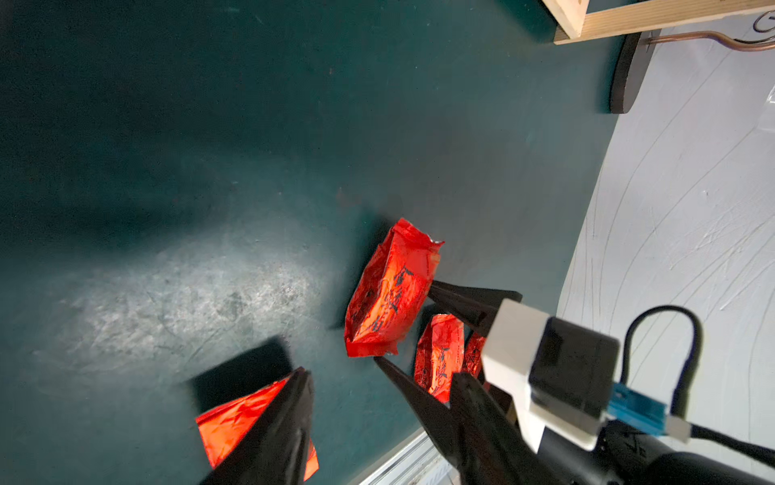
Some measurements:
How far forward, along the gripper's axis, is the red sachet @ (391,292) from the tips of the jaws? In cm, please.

8.4 cm

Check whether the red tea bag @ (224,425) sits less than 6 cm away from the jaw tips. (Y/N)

N

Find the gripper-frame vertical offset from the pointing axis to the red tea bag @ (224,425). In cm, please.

down by 5.7 cm

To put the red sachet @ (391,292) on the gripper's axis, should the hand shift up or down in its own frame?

down

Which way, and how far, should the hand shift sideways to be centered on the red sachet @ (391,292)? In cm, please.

right by 0.6 cm

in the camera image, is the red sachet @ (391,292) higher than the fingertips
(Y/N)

Y

